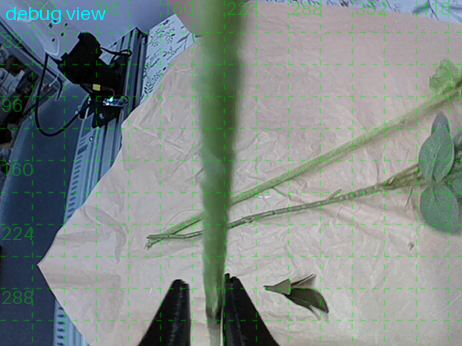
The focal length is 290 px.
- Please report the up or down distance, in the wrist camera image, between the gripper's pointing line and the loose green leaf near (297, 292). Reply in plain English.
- The end-effector-frame vertical offset from the gripper line to the loose green leaf near (297, 292) comes out to 114 millimeters down.
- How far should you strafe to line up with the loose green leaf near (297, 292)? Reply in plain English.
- Taken left-right from the claw, the loose green leaf near (297, 292) is located 77 millimeters right.
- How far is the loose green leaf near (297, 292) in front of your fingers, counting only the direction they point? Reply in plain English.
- Moving straight along its axis, the tool tip reaches the level of the loose green leaf near (297, 292) after 74 millimeters.
